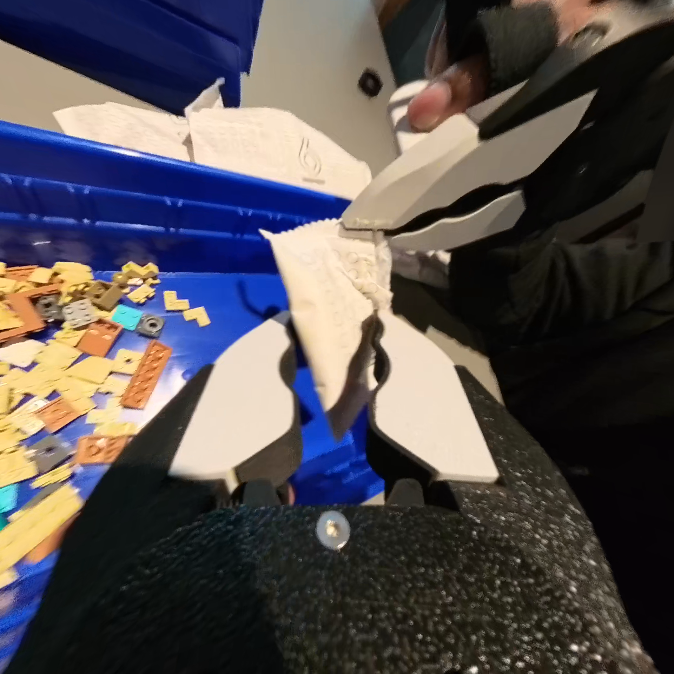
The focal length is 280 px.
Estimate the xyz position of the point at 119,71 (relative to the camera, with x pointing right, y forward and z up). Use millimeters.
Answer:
(-219, 284, 267)

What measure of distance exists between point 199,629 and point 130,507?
0.092 feet

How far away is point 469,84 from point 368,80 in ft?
2.222

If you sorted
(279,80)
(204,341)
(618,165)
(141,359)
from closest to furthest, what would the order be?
(618,165), (141,359), (204,341), (279,80)

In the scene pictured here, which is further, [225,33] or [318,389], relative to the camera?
[225,33]

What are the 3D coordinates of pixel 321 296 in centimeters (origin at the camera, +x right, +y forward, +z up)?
(-0.6, 11.3, 1.6)

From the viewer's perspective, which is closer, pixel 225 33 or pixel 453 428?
pixel 453 428

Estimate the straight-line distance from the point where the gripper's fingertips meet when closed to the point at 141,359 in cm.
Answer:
15.2

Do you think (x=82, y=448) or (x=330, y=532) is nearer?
(x=330, y=532)

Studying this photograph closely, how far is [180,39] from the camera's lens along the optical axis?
0.271m

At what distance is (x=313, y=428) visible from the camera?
0.257 m

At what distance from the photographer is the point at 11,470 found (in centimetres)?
15.1

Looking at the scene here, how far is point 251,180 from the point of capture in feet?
0.626

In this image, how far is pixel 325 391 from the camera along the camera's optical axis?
0.118 m

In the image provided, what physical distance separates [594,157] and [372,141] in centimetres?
52.3

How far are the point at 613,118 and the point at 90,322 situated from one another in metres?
0.287

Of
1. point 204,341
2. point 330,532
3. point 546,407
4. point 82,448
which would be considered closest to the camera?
point 330,532

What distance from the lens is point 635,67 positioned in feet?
0.302

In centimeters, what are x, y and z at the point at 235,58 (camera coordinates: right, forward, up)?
(-10.5, 29.2, 28.7)

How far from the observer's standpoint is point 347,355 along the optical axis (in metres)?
0.121

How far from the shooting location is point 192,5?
25.1 centimetres

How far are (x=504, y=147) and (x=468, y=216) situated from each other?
1.21 inches

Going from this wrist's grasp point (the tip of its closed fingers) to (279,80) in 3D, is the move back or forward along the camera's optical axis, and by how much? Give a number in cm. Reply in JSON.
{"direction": "forward", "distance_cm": 30.5}

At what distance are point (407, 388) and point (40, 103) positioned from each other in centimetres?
37.3

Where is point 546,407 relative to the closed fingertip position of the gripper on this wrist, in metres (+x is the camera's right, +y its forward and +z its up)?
(0.285, 0.242, -0.107)

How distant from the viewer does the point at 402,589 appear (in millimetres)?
42

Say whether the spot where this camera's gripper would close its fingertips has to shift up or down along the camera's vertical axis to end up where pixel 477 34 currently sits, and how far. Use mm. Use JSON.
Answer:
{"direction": "up", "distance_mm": 93}
